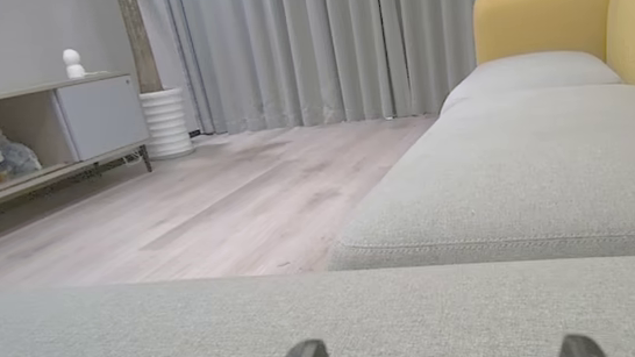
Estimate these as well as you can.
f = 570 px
<question>Seen from the camera, which is farther off, point [628, 220] or point [577, 272]?
A) point [577, 272]
B) point [628, 220]</question>
<answer>B</answer>
<question>For this image, is point [149, 37] less than 2 meters away from the camera?
A) Yes
B) No</question>
<answer>B</answer>
<question>If I'm looking through this camera, how far away is point [539, 112]?
A) 1.093 meters
B) 2.135 meters</question>
<answer>A</answer>
<question>Can you tell how far point [54, 175] is from the camera?
A) 2.650 meters
B) 1.604 meters
C) 4.376 meters</question>
<answer>A</answer>
